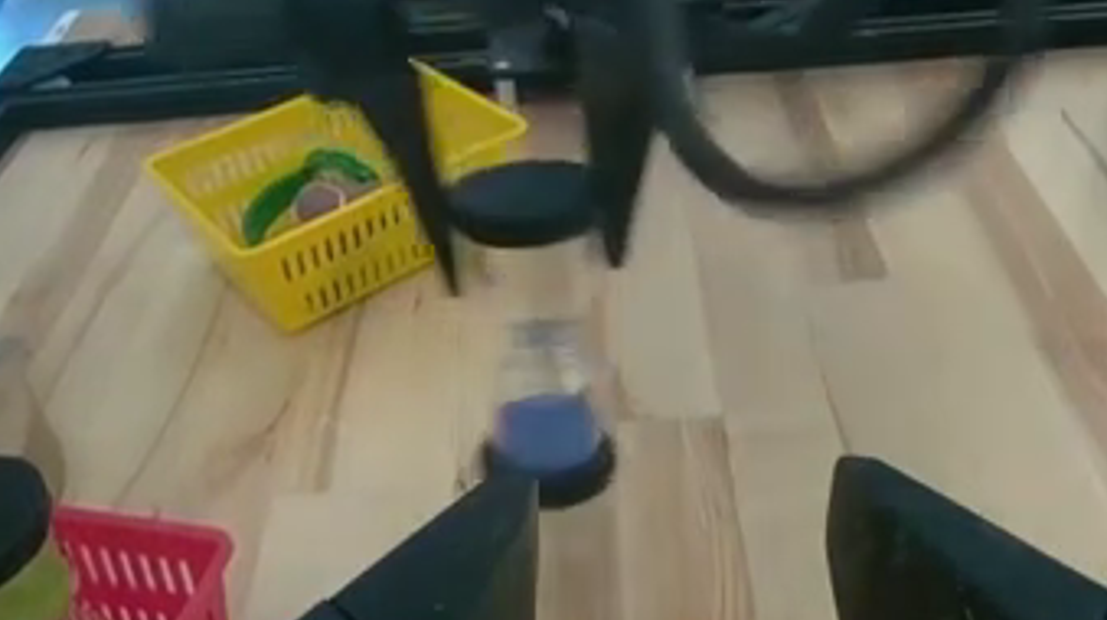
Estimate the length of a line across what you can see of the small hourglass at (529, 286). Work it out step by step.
Actual span ~ 10.6 cm
Edges: (516, 166), (553, 503)
Span in pixels = sqrt((553 - 516)**2 + (503 - 166)**2) = 339 px
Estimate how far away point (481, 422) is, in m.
0.430
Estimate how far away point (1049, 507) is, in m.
0.377
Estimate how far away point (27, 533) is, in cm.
26.6
